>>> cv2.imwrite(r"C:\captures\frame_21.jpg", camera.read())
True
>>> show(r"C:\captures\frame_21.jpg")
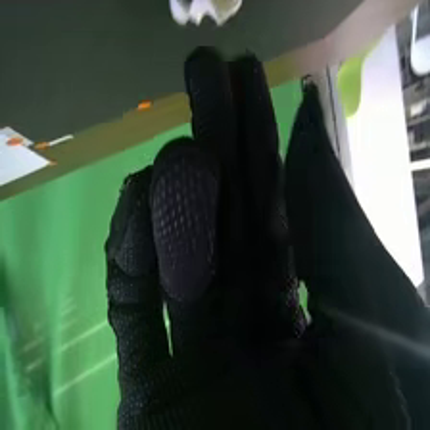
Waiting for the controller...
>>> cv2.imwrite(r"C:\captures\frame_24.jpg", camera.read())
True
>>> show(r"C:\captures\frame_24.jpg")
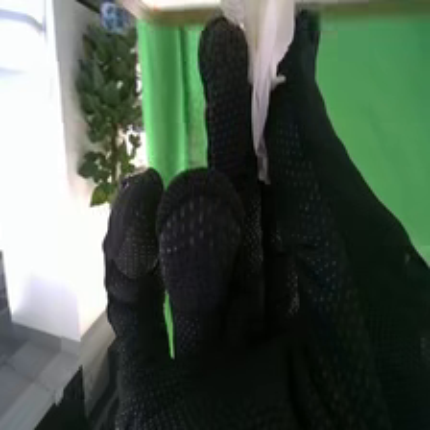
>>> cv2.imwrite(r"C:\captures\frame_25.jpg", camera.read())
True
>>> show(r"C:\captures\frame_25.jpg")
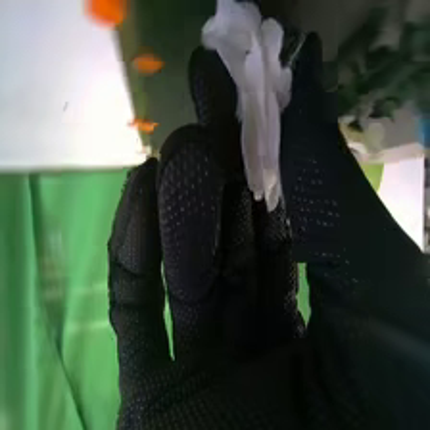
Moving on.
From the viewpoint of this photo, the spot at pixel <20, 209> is 1.038 metres away.
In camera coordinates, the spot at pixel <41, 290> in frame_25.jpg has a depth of 1.078 metres.
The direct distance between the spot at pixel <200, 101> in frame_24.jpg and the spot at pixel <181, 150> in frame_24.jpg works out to 0.188 metres.
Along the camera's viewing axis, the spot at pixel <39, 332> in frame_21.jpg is 1.032 metres out.
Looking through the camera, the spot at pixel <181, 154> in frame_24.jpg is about 1.220 metres away.
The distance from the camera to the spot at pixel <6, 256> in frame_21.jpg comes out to 0.993 metres.
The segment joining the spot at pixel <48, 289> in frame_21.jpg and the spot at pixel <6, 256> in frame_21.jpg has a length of 0.186 metres.
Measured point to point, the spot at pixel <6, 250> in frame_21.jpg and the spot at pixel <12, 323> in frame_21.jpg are 0.192 metres apart.
